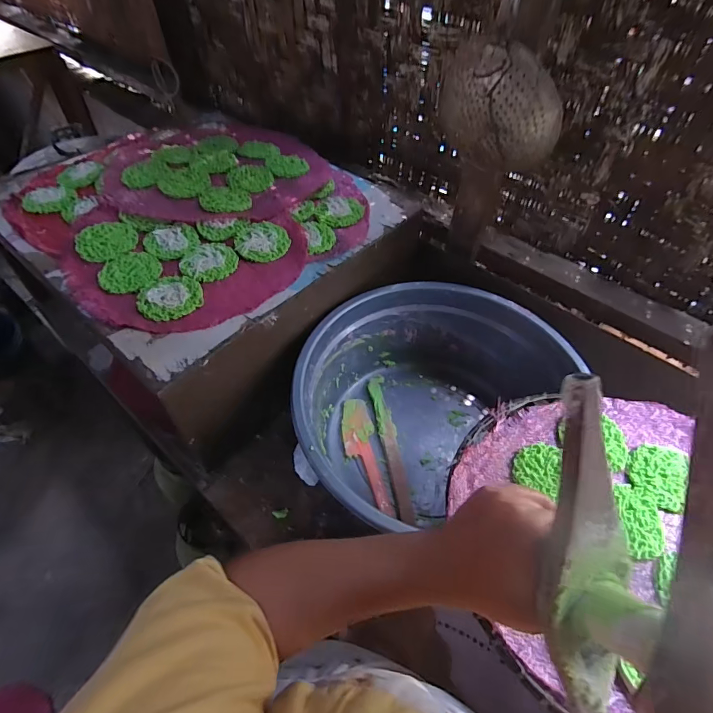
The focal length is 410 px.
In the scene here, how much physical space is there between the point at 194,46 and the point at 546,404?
126.5 cm

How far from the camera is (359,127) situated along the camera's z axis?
92.5cm

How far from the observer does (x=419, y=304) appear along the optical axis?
27.66 inches

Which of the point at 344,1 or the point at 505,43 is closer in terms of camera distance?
the point at 505,43

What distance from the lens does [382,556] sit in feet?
0.972

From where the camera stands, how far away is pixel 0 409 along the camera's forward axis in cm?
136.3

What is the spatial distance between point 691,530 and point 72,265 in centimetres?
70.8

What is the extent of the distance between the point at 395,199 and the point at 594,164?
1.109 feet

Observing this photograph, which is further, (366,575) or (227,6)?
(227,6)

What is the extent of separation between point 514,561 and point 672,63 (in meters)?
0.689

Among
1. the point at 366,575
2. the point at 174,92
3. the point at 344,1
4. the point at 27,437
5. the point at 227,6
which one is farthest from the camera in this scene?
the point at 27,437

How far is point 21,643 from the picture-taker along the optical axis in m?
1.154

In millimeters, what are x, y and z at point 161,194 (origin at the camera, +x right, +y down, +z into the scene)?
(-322, -268, 673)

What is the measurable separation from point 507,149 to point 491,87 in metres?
0.086

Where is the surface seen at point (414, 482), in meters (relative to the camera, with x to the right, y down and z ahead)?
(0.093, 0.200, 0.647)

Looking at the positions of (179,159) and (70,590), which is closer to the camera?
(179,159)

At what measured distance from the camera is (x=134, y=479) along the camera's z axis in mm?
1429

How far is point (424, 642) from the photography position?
524mm

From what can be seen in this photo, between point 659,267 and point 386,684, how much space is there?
2.482ft

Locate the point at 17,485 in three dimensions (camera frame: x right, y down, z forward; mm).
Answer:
(-1148, 436, 1375)

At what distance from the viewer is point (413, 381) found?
30.39 inches

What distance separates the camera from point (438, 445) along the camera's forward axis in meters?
0.689

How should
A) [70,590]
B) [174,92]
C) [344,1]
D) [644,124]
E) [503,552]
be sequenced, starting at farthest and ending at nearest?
[70,590] > [174,92] > [344,1] > [644,124] > [503,552]
